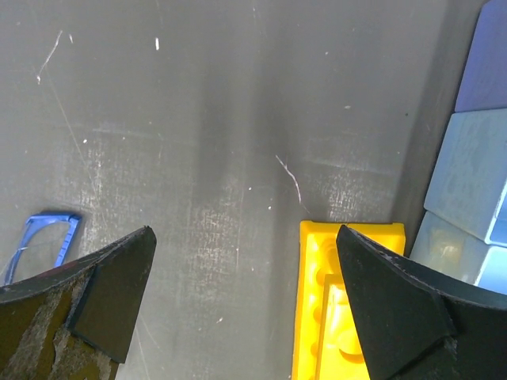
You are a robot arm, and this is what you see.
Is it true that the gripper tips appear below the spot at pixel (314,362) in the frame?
no
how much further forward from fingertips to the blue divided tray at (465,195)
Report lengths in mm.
38
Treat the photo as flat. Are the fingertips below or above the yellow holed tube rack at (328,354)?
above
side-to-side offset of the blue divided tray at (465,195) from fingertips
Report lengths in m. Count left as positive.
-0.133
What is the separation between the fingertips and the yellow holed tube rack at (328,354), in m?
0.111
